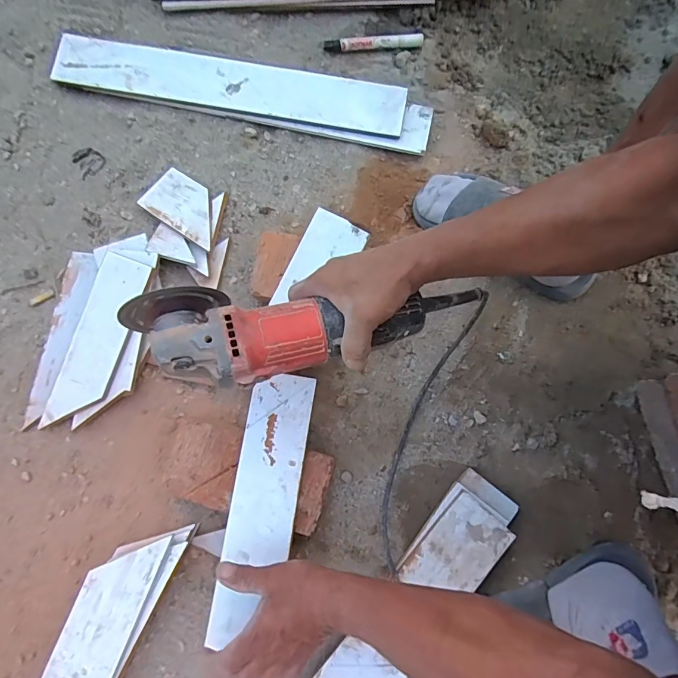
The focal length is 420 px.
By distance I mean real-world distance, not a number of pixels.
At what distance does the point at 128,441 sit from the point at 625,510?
2.054 ft

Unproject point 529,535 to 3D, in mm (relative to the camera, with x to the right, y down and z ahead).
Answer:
(233, 241, 518)

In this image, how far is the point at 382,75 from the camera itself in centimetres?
62.8

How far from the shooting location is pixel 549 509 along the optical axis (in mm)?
523

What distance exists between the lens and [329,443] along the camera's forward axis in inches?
21.35

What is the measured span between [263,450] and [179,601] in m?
0.216

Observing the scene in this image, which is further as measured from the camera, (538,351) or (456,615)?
(538,351)

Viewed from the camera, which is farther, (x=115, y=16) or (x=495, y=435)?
(x=115, y=16)

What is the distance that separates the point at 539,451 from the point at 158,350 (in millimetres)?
461

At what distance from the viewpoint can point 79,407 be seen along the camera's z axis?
1.763 feet

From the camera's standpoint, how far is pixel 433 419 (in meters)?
0.552

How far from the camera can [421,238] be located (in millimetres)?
343

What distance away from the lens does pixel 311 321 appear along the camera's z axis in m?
0.373

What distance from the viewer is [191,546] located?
0.524 metres

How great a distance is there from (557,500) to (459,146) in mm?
498

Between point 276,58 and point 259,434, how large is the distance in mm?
554

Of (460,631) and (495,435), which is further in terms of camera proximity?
(495,435)

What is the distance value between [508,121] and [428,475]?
0.513 m

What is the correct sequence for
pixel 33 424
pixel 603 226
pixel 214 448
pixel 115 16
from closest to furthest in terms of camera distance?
1. pixel 603 226
2. pixel 214 448
3. pixel 33 424
4. pixel 115 16

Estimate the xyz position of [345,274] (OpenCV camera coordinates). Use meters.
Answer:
(0.006, -0.055, 0.364)

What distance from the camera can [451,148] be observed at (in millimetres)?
616

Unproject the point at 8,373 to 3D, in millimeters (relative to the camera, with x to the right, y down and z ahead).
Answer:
(-451, 48, 578)

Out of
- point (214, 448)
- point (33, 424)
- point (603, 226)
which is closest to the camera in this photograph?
point (603, 226)
